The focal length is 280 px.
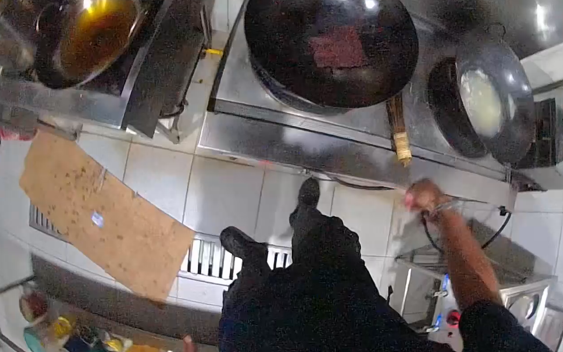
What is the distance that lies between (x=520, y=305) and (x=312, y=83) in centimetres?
122.0

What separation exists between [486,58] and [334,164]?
0.795 m

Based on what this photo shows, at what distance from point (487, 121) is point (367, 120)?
51.1 centimetres

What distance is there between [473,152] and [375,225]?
88.9 centimetres

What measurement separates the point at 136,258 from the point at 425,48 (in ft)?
6.031

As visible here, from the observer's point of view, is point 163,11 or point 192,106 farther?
point 192,106

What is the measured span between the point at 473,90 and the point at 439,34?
0.844ft

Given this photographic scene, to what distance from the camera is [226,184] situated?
152.0cm

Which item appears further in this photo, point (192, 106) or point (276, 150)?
point (192, 106)

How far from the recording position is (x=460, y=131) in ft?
2.782

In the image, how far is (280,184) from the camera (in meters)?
1.508

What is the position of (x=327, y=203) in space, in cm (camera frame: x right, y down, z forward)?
(26.1, 15.7, 155.2)

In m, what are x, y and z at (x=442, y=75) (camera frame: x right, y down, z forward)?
(0.578, -0.377, 0.829)

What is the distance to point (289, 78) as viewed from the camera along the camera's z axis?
0.731m

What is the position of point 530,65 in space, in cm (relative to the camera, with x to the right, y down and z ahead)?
(119.5, -56.1, 84.2)

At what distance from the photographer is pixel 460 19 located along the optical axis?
0.799 metres

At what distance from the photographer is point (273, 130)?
0.765 metres

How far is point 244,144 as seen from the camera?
754mm

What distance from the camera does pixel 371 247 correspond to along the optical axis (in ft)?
5.362

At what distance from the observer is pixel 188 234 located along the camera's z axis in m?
1.536
